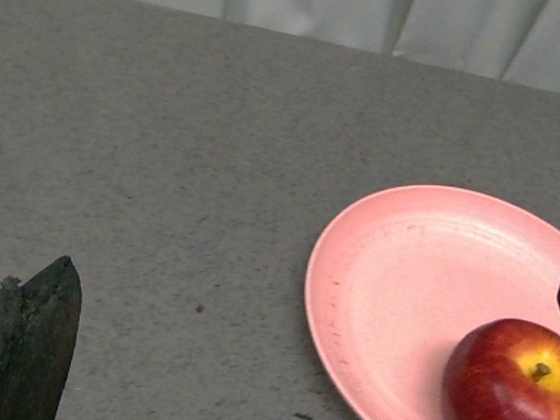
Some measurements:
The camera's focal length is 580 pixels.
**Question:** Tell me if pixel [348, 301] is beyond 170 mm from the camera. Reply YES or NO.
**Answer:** YES.

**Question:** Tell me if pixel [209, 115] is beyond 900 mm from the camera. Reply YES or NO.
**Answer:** NO.

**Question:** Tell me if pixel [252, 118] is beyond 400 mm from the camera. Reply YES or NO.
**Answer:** YES.

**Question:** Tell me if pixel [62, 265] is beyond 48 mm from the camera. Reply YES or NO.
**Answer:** YES.

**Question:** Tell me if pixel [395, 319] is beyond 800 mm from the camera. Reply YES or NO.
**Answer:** NO.

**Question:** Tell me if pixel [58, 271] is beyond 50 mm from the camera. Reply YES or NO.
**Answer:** YES.

